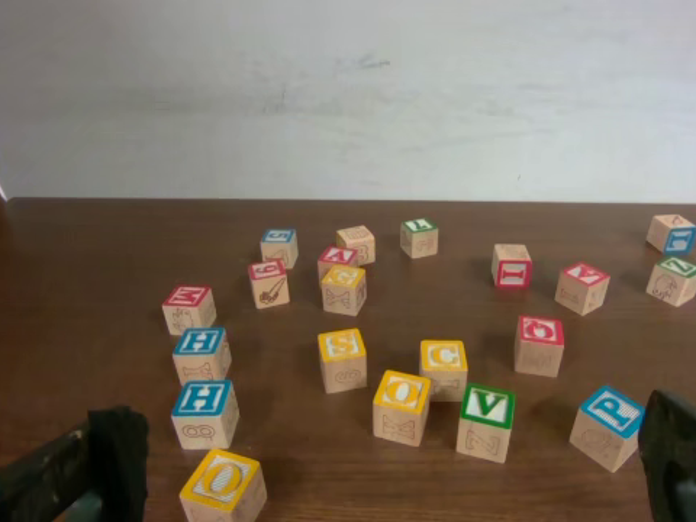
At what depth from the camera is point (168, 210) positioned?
24.85 inches

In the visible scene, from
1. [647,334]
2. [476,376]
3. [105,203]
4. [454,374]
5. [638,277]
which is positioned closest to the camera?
[454,374]

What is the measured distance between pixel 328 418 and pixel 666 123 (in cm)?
52.7

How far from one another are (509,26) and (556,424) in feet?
1.38

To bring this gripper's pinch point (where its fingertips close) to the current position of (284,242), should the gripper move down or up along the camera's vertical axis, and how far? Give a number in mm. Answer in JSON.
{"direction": "up", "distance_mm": 52}

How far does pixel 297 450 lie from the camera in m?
0.29

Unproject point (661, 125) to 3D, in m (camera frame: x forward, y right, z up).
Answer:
(0.539, 0.378, 0.163)

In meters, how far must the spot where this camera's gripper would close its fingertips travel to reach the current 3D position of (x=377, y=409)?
0.20

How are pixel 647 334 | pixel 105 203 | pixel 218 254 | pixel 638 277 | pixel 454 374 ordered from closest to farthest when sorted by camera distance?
pixel 454 374 < pixel 647 334 < pixel 638 277 < pixel 218 254 < pixel 105 203

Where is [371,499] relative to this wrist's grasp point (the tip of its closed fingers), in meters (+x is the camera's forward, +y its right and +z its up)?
(0.167, 0.008, -0.100)

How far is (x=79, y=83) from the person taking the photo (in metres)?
0.60

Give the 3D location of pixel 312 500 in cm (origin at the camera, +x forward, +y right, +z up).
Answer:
(26.5, -2.0, -13.5)

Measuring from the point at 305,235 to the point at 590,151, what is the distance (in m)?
0.37

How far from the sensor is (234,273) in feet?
1.59

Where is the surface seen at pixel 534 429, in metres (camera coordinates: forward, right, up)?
(0.296, 0.121, -0.109)

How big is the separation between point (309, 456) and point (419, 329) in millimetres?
144

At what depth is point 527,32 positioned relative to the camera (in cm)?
50.6

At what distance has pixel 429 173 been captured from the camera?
60.3 cm

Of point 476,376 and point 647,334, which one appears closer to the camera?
point 476,376

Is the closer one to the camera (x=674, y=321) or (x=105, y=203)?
(x=674, y=321)

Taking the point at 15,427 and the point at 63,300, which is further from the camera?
the point at 63,300

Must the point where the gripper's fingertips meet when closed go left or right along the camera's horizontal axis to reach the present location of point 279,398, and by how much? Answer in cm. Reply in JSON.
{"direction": "left", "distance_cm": 5.3}

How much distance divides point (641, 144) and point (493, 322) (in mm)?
346

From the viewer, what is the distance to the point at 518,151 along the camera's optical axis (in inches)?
22.63

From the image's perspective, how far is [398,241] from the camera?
53.0 centimetres

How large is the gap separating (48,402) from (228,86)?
1.294 ft

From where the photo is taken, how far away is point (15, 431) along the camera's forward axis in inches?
12.65
